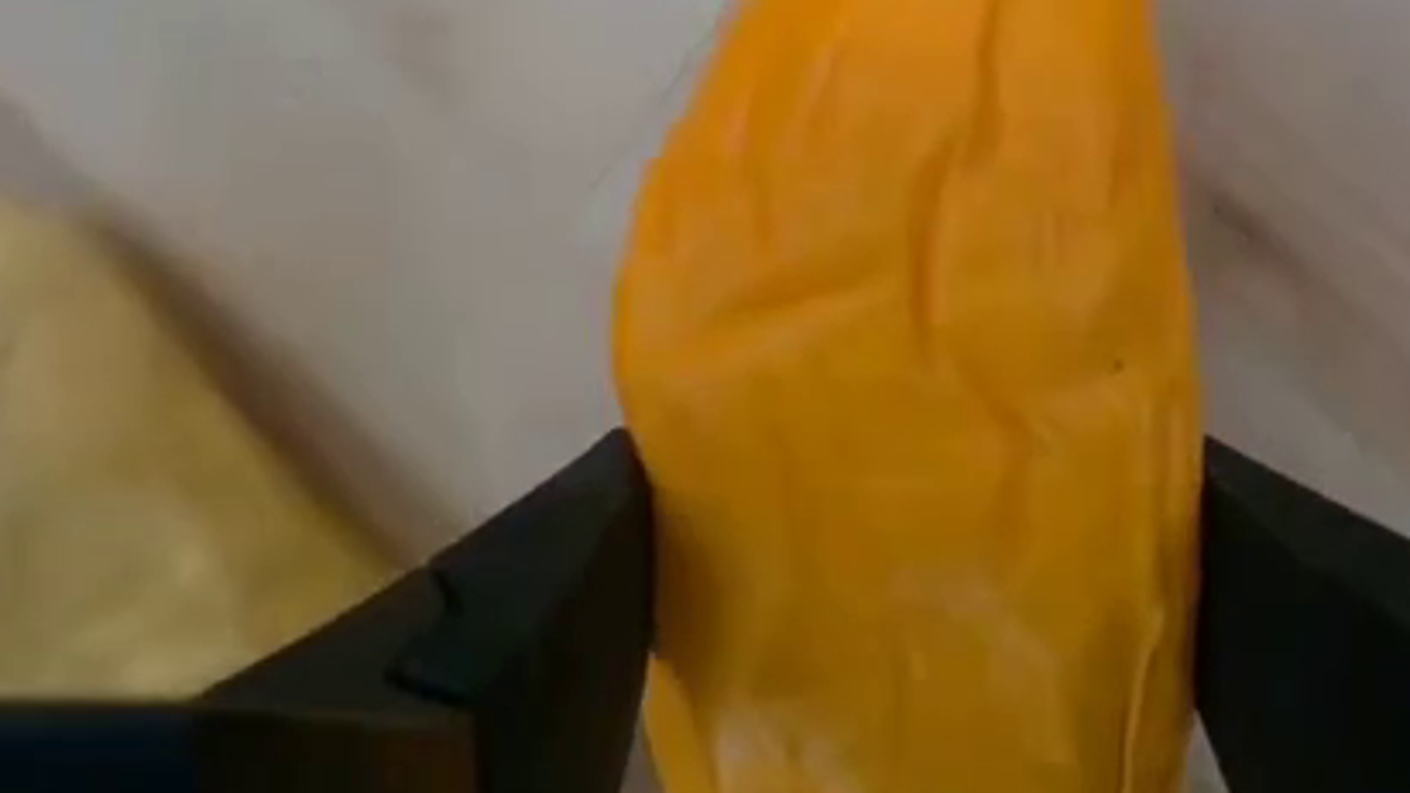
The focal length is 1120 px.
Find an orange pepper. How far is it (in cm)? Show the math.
Location: (907, 365)
Opposite edges: (626, 408), (1193, 358)
Apparent size = √((1193 − 626)² + (408 − 358)²) = 569 px
True size ≈ 4.7 cm
Depth = focal length × true size / apparent size = 1120 × 4.7 / 569 = 9.3 cm
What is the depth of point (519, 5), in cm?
13.9
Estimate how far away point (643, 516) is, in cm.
9.2
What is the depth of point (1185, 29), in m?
0.12
